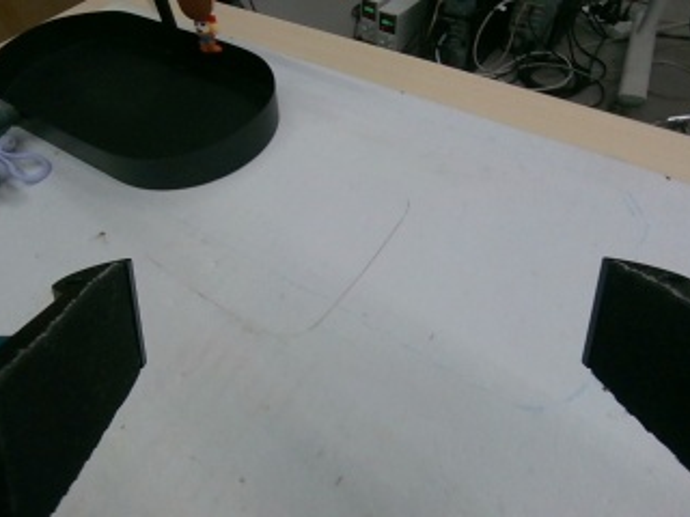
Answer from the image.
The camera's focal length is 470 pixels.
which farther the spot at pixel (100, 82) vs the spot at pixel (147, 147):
The spot at pixel (100, 82)
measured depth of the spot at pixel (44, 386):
61 mm
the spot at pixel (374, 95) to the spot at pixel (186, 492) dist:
319 mm
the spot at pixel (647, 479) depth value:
210 mm
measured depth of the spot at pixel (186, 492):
208 mm
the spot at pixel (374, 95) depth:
392 mm
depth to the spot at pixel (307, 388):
237 mm
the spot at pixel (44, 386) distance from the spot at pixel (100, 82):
446 mm
